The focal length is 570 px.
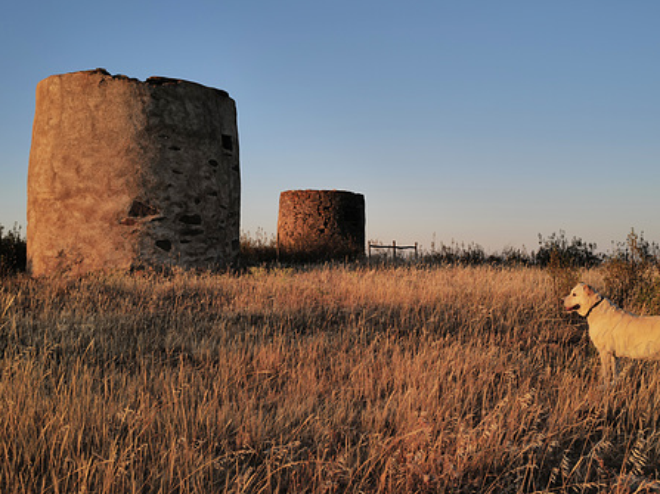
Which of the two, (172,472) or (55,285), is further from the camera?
(55,285)

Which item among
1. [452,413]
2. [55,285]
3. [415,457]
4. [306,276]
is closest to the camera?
[415,457]

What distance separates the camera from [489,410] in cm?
318

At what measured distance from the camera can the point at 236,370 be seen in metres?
3.95

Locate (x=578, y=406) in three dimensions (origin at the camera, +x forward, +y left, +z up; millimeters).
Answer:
(3077, -1372, -883)

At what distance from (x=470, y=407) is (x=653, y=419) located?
1.01 m

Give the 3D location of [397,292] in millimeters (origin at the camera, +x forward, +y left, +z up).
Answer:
(6857, -826, -553)

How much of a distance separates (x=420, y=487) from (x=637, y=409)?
1.73 m

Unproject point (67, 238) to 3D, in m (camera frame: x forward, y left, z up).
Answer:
(8.50, 3.77, 0.13)

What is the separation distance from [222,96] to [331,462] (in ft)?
26.2

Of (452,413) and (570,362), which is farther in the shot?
(570,362)

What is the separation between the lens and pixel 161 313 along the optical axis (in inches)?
233

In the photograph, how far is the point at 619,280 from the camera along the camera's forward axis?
643 cm

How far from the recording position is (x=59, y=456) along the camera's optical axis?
100 inches

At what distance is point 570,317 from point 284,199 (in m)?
9.95

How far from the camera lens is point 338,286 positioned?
7563 millimetres

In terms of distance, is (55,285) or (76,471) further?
(55,285)

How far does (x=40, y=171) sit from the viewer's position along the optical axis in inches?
344

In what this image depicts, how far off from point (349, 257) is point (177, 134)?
21.6ft

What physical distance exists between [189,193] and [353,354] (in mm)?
5133

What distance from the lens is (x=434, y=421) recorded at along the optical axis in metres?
3.03

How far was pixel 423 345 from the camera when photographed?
4.48 metres

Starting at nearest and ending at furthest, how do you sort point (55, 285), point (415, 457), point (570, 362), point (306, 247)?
point (415, 457), point (570, 362), point (55, 285), point (306, 247)
